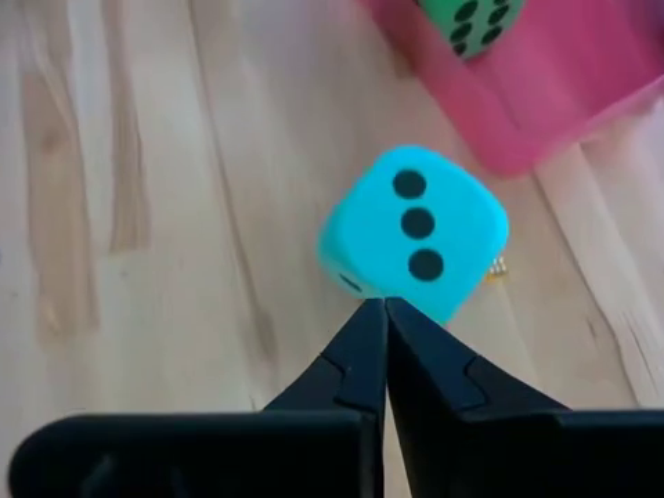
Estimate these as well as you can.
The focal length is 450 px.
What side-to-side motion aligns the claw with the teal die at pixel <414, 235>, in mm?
right 22
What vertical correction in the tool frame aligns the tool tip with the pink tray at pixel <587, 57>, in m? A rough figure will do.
up 0.07
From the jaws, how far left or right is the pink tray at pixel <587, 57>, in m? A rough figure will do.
right 0.17
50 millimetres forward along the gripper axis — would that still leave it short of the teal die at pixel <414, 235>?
yes
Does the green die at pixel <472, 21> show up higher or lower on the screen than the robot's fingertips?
higher
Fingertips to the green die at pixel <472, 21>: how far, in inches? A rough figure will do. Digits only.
10
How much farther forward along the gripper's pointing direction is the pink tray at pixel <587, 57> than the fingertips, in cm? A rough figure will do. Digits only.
27
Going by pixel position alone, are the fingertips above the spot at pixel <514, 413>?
yes
